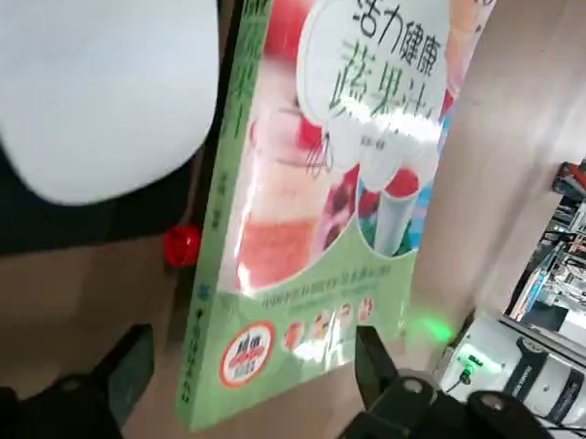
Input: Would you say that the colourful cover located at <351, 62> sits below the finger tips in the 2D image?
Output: No.
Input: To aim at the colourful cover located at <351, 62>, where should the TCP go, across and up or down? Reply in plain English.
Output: The sideways and vertical offset from the gripper's axis to the colourful cover located at <351, 62> is 1.5 inches to the right and 4.4 inches up.
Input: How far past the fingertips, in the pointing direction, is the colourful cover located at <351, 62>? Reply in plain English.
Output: The fingertips would draw level with the colourful cover located at <351, 62> after a forward move of 0.5 inches.
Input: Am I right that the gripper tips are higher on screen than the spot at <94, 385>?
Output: Yes.
